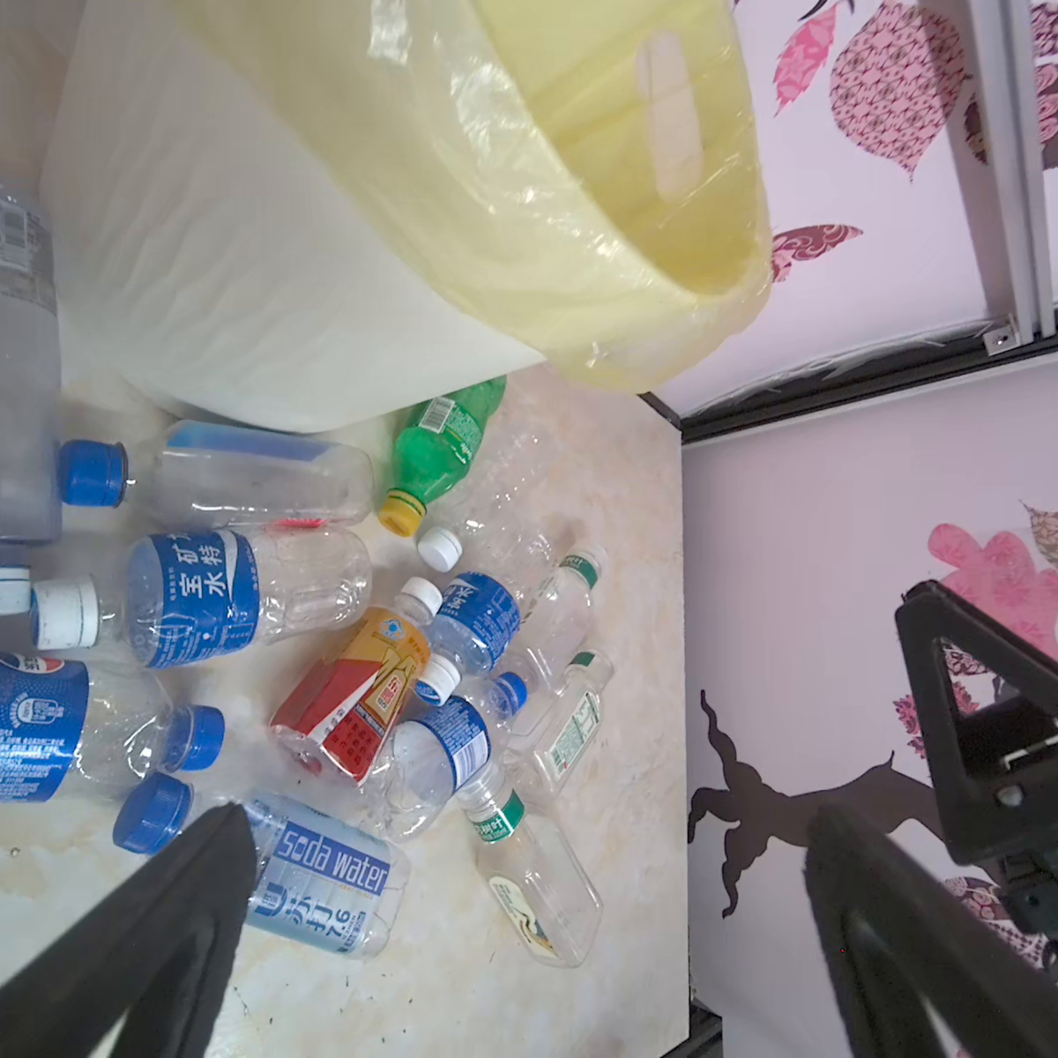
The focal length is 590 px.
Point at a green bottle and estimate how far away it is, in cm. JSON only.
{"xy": [435, 446], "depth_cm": 44.1}
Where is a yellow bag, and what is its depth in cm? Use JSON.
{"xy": [535, 137], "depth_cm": 14.9}
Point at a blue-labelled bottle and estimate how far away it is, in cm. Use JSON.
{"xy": [212, 592], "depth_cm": 29.5}
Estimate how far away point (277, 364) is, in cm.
27.9
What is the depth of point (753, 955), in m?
0.713
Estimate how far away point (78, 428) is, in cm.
31.5
